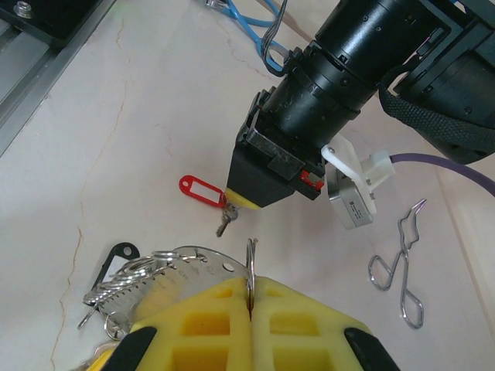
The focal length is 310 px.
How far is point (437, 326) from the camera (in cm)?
41.8
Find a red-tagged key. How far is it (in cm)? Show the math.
Pixel: (196, 188)
Edges: (180, 180), (225, 203)
Span in the image = √((225 − 180)² + (203 − 180)²) = 51 px
Real span ≈ 4.8 cm
Depth = focal length × real span / span in the image = 310 × 4.8 / 51 = 29.2 cm
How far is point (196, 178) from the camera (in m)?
0.29
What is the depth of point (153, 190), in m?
0.26
